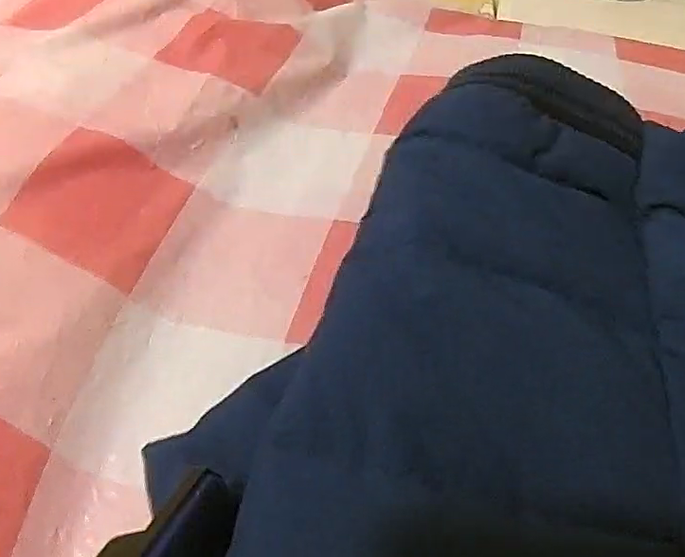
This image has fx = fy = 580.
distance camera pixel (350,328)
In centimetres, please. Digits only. 11.9
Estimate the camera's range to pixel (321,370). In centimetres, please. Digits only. 11.5
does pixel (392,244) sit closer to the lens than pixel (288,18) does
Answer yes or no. yes
